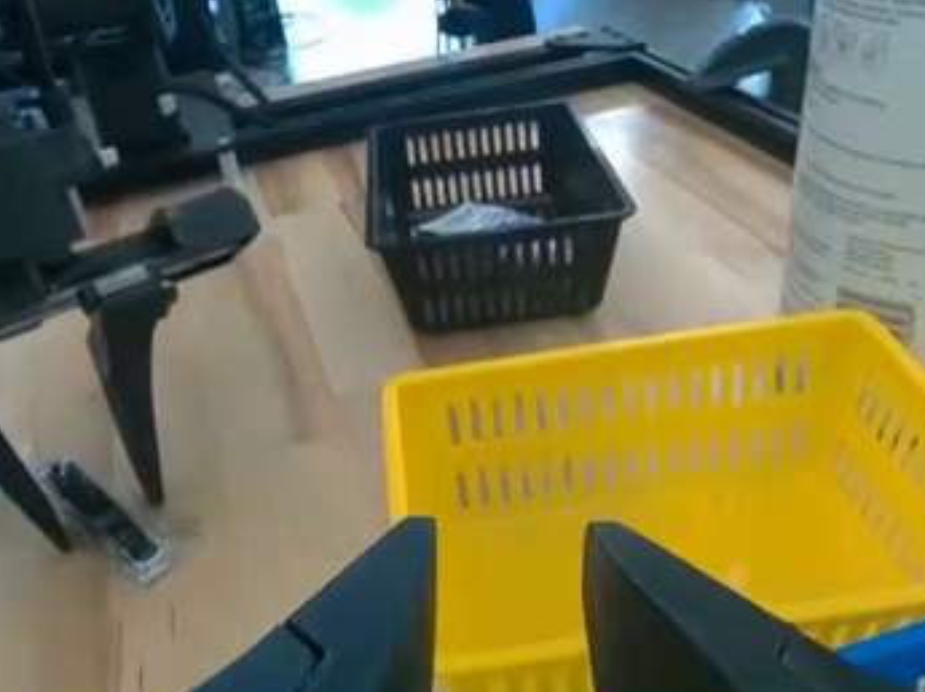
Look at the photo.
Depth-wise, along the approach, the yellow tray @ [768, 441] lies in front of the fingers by 17.0 centimetres.
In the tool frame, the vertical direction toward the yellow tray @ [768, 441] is down.
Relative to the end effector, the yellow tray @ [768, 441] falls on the right.
